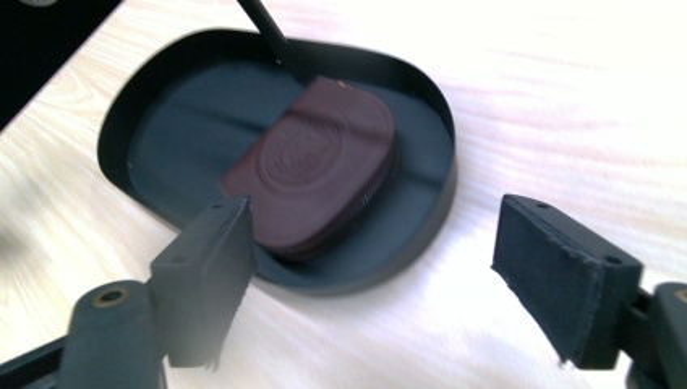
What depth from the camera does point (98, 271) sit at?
26.4 cm

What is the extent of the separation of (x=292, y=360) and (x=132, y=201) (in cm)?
19.3

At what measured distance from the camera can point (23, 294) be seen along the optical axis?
28.2 cm

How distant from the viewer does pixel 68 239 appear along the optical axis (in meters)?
0.292

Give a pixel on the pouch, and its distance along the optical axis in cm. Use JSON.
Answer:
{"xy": [313, 174], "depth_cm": 19.9}

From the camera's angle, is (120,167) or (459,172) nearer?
(459,172)

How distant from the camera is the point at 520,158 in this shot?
7.52 inches

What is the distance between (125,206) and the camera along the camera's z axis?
11.21 inches

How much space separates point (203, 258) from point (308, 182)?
13.0cm

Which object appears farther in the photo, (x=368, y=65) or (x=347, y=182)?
(x=368, y=65)

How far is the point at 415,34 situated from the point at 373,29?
1.43 inches

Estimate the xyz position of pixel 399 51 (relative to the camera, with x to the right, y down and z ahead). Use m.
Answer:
(0.041, -0.104, 0.257)

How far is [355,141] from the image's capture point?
0.649 feet

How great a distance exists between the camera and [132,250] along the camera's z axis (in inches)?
10.26

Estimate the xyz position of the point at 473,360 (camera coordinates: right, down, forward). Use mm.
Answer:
(59, 75, 158)

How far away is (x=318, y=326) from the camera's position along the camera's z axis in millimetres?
188

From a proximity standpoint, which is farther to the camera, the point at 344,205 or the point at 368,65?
the point at 368,65

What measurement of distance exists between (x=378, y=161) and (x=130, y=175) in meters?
0.227
